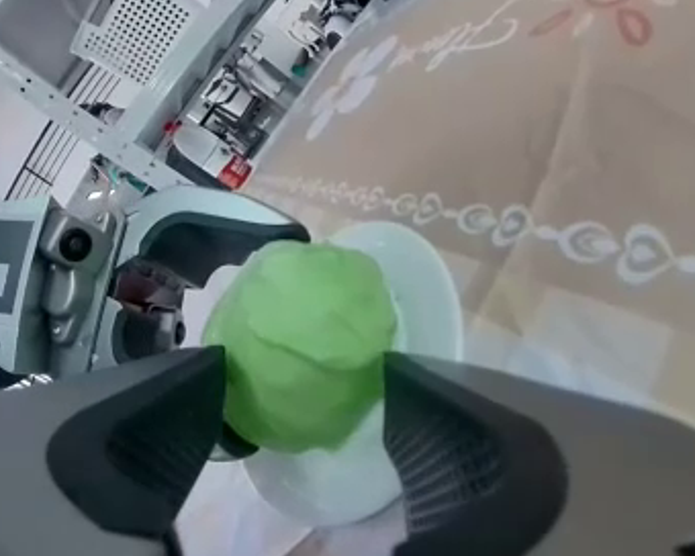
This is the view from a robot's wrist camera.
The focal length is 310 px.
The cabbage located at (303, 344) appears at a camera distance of 10.3 cm.
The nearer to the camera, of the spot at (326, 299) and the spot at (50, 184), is the spot at (326, 299).
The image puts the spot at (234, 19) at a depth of 54.2 cm.
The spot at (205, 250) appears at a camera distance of 18.3 cm.
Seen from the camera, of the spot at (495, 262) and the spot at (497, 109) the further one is the spot at (497, 109).
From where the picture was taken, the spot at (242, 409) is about 10.8 cm away.
